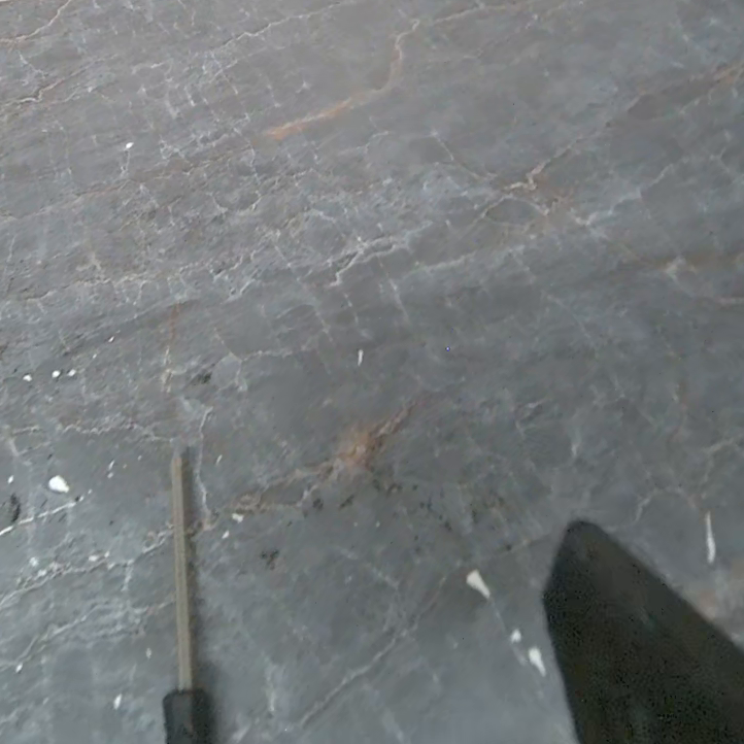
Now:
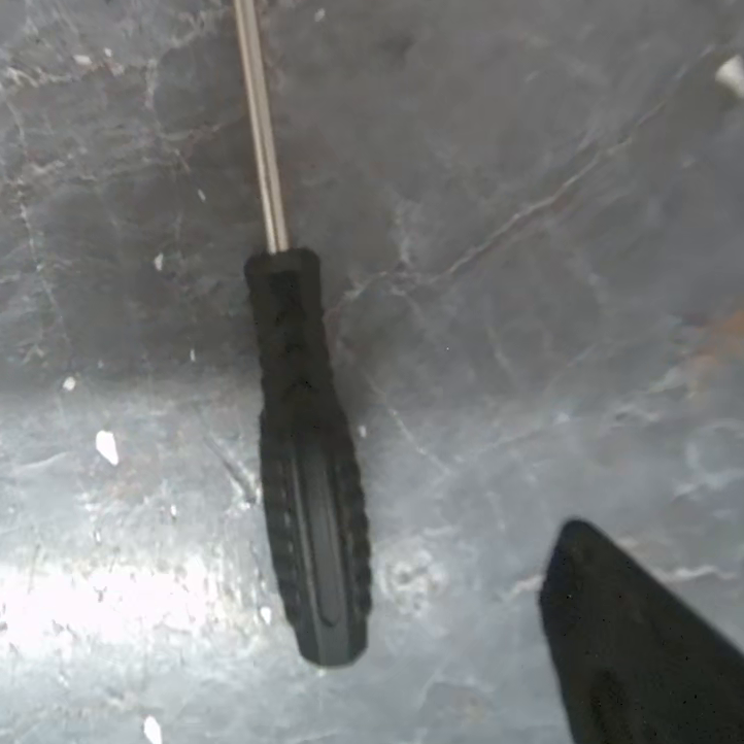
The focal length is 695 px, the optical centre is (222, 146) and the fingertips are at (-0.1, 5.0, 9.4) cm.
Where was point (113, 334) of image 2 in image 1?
out of view
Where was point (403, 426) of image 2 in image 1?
out of view
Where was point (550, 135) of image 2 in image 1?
[364, 620]
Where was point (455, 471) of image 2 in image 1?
out of view
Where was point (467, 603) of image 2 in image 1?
out of view
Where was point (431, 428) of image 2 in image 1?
out of view
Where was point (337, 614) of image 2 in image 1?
out of view
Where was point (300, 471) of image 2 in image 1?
out of view
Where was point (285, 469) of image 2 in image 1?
out of view
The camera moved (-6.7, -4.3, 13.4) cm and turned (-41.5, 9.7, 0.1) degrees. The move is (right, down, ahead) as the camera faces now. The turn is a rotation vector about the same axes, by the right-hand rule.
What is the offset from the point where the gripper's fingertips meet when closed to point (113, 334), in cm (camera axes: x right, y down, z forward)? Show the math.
Match in image 1: out of view, so can't triangulate
Estimated depth ≈ 14.7 cm
Right of the camera ≈ -2.3 cm
Down from the camera ≈ 3.7 cm
From the fingertips = (right, down, depth) − fingertips = (-2.3, 3.7, 14.7) − (-0.1, 5.0, 9.4) = (-2.2, -1.3, 5.3) cm
Between the fingers? no
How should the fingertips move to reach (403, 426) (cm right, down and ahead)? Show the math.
Match in image 1: out of view, so can't triangulate
Estimated depth ≈ 14.7 cm
Right of the camera ≈ 3.8 cm
Down from the camera ≈ 5.5 cm
From the fingertips = (right, down, depth) − fingertips = (3.8, 5.5, 14.7) − (-0.1, 5.0, 9.4) = (3.9, 0.5, 5.3) cm
Between the fingers? no
